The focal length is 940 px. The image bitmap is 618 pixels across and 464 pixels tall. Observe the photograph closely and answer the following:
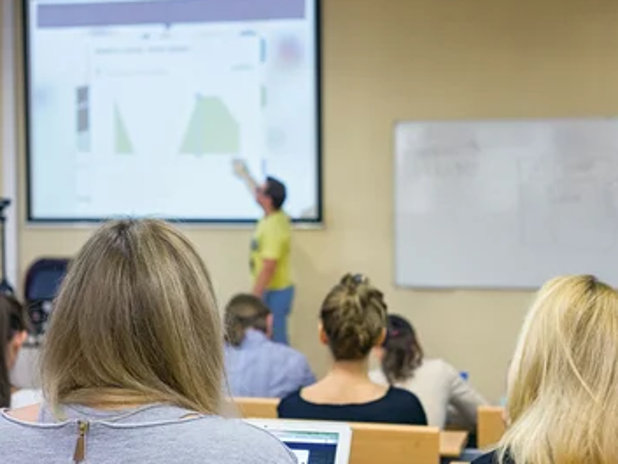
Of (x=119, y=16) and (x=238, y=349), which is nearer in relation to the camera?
(x=238, y=349)

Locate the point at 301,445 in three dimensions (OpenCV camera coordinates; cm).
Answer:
(-1, 43, 189)

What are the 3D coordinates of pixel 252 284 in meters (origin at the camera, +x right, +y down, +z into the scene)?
(-0.38, 0.36, 6.42)

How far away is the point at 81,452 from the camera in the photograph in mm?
1290

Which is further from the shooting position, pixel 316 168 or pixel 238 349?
pixel 316 168

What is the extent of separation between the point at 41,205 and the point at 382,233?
2.53 meters

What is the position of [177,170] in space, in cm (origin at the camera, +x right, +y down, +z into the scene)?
(-92, -43, 659)

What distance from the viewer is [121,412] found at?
132 cm

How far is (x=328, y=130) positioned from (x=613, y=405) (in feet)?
15.1

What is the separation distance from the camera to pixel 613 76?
586 cm

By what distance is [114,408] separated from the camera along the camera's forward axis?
4.37 feet

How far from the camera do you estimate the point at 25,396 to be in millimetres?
2879

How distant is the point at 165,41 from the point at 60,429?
5537 mm

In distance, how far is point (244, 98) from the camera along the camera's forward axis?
6433 millimetres

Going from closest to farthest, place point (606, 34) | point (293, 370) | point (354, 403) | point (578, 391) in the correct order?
1. point (578, 391)
2. point (354, 403)
3. point (293, 370)
4. point (606, 34)

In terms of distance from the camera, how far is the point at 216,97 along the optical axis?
6.48m

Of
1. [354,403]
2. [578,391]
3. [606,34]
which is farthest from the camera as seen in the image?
[606,34]

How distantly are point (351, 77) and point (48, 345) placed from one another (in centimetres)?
504

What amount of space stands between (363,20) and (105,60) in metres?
1.86

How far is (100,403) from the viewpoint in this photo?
1.34 meters

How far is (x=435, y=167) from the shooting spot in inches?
242

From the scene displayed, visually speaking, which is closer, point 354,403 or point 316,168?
point 354,403

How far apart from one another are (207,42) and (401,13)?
1.36 metres
